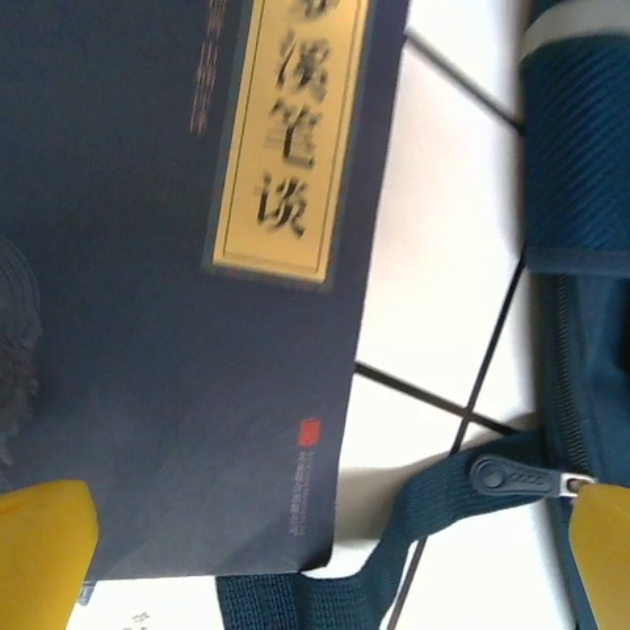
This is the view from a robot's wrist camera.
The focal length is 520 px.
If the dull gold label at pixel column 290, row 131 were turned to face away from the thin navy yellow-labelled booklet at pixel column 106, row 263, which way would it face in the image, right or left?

right

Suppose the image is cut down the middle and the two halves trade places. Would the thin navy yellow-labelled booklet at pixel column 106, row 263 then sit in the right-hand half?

yes

